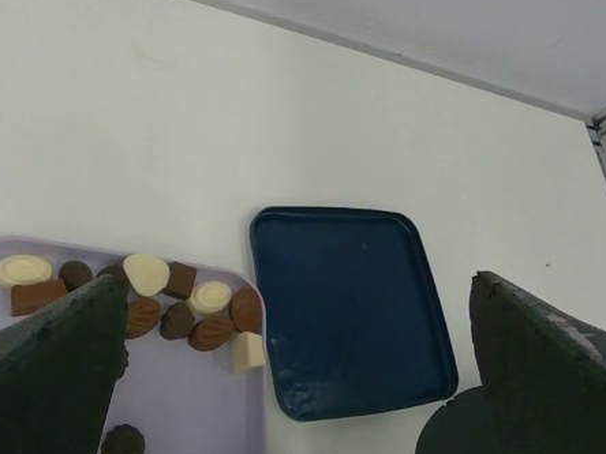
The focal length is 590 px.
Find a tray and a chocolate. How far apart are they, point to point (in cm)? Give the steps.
Tray: at (361, 356), depth ≈ 51.1 cm
Chocolate: at (176, 326), depth ≈ 43.1 cm
Gap in the image plane ≈ 14.8 cm
Depth gap = 51.1 − 43.1 = 8.0 cm
Straight-line distance = √(gap in the image plane² + depth gap²) = √(14.8² + 8.0²) = 16.8 cm
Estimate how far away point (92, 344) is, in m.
0.12
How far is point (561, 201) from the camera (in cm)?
76.3
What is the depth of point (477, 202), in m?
0.68
